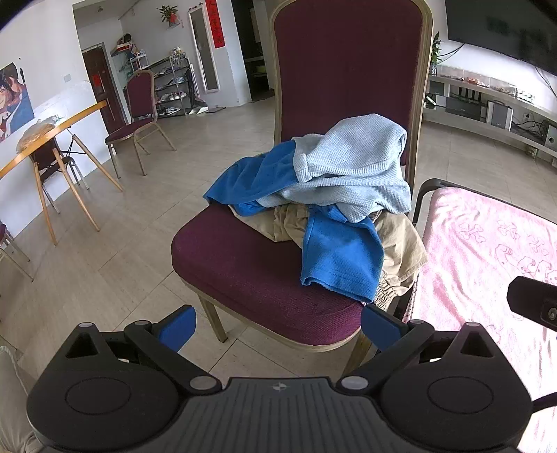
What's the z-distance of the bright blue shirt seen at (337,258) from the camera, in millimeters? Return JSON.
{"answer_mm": 326}

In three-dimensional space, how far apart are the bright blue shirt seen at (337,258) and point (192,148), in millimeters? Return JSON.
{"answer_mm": 2242}

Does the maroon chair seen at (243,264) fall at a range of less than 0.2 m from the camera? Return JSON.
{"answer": false}

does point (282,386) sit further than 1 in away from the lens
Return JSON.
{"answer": true}

